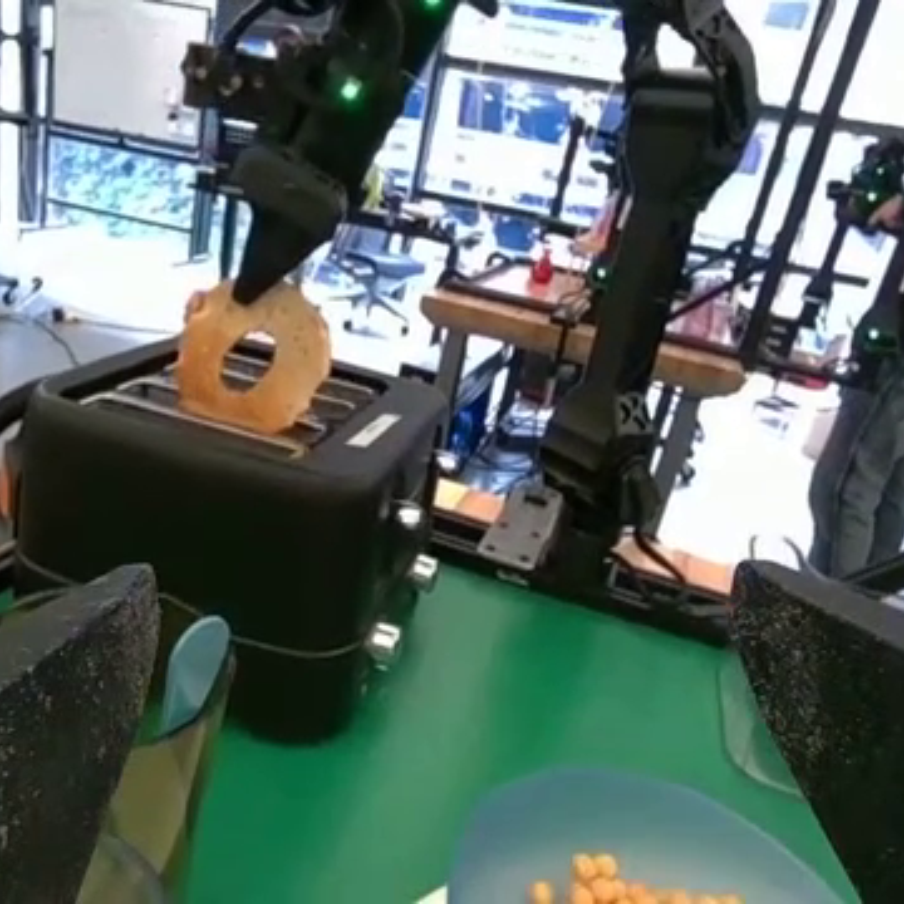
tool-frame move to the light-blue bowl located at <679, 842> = right by 136 mm, down by 249 mm, forward by 205 mm
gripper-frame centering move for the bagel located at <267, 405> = left by 75 mm, down by 83 mm
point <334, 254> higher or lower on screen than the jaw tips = higher
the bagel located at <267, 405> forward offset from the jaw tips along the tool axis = 381 mm
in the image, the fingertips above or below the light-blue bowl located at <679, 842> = above
